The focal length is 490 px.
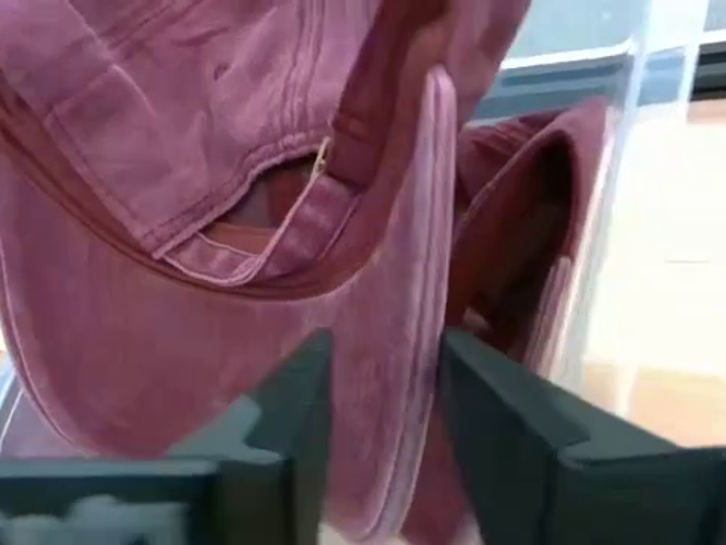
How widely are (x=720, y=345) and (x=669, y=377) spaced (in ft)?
0.083

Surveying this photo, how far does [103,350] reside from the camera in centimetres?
14.8

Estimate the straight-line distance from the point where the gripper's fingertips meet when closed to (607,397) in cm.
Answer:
16.5

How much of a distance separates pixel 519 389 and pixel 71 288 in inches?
5.33

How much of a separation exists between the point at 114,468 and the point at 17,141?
0.445 ft

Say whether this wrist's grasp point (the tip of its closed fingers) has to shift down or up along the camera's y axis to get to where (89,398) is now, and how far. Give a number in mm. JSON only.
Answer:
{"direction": "down", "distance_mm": 20}

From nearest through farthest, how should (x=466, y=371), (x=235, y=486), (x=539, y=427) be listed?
(x=235, y=486) → (x=539, y=427) → (x=466, y=371)

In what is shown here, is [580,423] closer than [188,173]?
Yes

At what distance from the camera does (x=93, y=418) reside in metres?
0.144

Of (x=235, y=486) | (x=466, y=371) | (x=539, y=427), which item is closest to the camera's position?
(x=235, y=486)

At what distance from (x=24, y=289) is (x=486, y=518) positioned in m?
0.138

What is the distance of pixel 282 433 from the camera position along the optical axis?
0.061 meters

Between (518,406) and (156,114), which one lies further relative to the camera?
(156,114)

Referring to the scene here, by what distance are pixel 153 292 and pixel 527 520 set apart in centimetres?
12.6

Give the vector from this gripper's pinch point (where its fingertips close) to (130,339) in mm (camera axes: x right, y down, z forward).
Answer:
(-79, 3, 41)

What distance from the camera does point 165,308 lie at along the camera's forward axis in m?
0.152

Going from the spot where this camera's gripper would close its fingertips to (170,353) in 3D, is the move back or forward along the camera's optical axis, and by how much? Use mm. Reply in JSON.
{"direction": "forward", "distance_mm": 40}

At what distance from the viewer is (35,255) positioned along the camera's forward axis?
5.60 inches

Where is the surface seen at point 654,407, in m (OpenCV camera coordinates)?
(0.129, 0.060, 0.222)

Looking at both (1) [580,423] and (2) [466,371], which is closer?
(1) [580,423]

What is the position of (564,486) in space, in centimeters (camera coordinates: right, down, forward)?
(2.4, 2.5, 5.9)

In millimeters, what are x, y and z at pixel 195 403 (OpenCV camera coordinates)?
(-50, 39, 146)

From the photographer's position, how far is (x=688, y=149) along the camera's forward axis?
251 millimetres

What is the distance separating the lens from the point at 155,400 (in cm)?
14.7

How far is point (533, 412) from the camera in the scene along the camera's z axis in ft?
0.226

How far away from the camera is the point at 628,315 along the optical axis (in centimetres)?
23.7

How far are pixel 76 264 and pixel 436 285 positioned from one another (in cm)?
11.6
